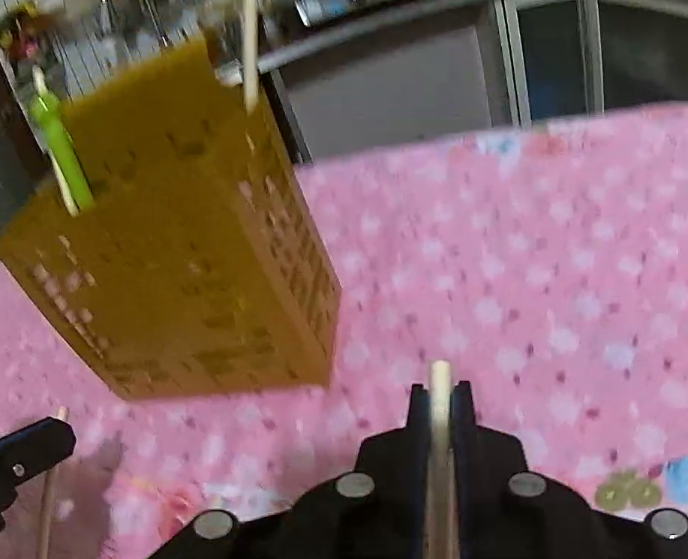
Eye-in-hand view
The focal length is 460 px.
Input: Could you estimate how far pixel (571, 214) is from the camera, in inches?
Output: 10.3 inches
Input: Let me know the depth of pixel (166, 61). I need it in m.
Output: 0.203 metres
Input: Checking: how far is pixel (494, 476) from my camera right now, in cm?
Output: 7.9 centimetres
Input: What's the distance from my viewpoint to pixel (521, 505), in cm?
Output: 6.9 centimetres
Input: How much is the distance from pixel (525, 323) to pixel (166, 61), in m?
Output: 0.224 metres
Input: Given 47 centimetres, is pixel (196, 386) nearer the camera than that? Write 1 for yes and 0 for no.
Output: 1
